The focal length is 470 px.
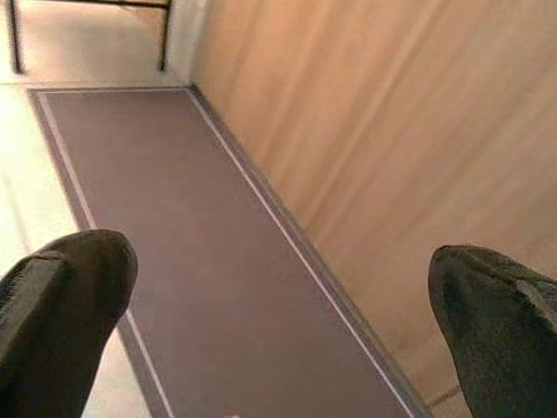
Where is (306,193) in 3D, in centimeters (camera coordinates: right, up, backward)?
(6.7, 3.8, -116.7)

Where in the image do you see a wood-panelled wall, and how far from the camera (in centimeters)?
(395, 123), 93.0 centimeters

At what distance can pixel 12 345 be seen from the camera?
57mm

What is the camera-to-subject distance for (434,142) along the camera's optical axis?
87.7 centimetres

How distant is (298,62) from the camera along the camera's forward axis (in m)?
1.104

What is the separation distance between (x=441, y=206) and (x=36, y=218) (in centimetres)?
81.6

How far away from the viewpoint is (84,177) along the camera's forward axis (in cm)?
107.1

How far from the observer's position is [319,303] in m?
1.066

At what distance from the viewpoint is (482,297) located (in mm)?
83

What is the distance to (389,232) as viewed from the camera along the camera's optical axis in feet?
3.247

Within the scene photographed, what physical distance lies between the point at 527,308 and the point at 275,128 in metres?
1.160

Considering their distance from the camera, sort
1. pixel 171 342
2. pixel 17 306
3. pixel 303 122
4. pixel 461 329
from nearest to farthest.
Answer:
pixel 17 306
pixel 461 329
pixel 171 342
pixel 303 122

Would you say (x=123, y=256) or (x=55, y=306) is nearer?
(x=55, y=306)

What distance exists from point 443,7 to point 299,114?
408 millimetres

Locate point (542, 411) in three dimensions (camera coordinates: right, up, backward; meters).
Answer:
(0.038, -0.029, -0.068)

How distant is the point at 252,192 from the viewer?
4.082 feet

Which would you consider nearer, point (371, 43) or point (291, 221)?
point (371, 43)

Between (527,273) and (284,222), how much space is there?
1131 mm

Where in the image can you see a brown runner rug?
[224, 296]
